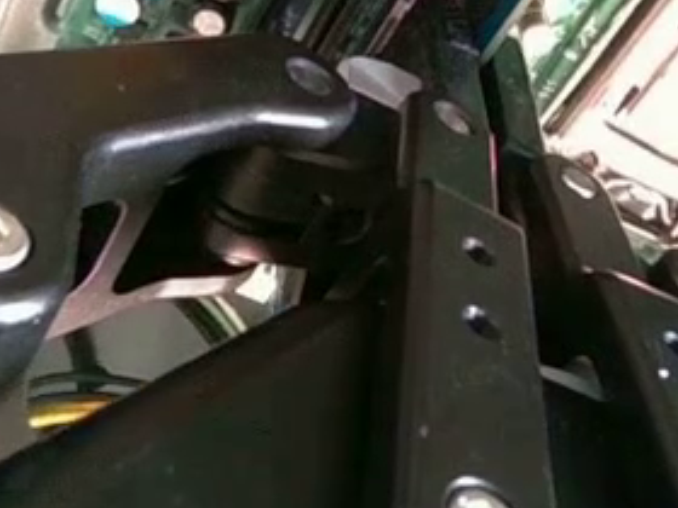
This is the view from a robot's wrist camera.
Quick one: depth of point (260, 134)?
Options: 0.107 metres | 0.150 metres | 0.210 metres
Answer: 0.107 metres
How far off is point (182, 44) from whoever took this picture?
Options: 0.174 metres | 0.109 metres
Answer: 0.109 metres
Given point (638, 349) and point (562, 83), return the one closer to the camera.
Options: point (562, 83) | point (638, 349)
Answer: point (638, 349)
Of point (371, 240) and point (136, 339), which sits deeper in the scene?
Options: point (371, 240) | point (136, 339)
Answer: point (136, 339)
